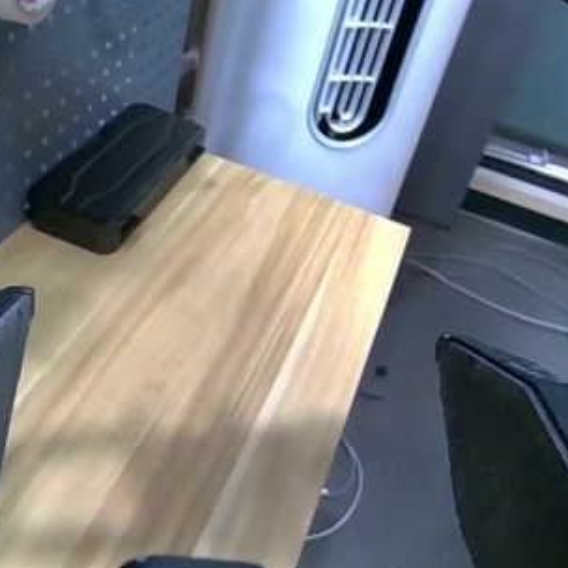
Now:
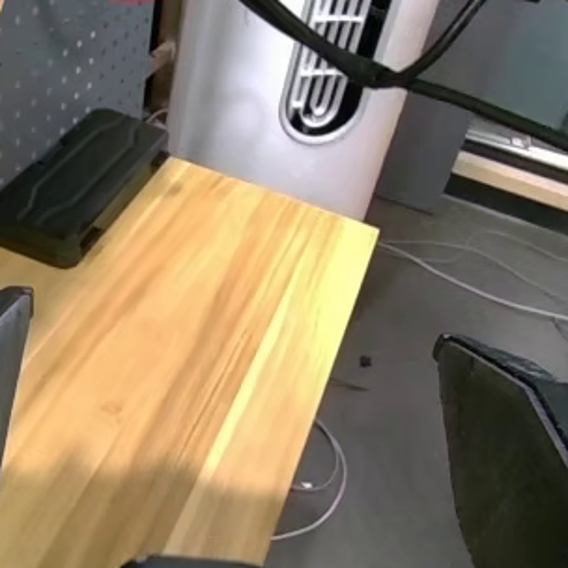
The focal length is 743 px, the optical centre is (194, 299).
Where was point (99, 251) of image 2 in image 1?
[137, 239]
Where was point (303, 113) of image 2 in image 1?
[330, 118]
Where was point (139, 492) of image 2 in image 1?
[180, 470]
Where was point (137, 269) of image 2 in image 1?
[174, 258]
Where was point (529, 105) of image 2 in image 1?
[547, 123]
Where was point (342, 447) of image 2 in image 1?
[358, 454]
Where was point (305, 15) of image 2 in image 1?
[337, 18]
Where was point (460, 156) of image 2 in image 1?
[477, 171]
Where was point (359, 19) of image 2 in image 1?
[389, 26]
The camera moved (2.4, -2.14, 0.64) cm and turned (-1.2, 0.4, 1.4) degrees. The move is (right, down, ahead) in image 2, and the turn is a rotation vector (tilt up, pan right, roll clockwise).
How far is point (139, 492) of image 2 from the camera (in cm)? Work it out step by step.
Same point in image 1: (180, 470)
Lens distortion: small
Without the rotation = (180, 470) rotated by (1.2, -0.4, -1.4) degrees = (179, 454)
Disparity in x = 179 - 139 = 40 px
Pixels from centre = 179 - 194 = -15 px
Depth = (focal length * move right - pixels from centre * move ahead) / disparity = (743 * 2.4 - (-15) * 0.64) / 40 = (1783.2 - (-9.6)) / 40 = 1792.8 / 40 = 44.8 cm
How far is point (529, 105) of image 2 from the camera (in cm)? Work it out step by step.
Same point in image 1: (547, 123)
Lens distortion: small
Without the rotation = (547, 123) rotated by (1.2, -0.4, -1.4) degrees = (538, 99)
Disparity in x = 538 - 529 = 9 px, too small to triangulate
Estimated depth ~ 198.9 cm
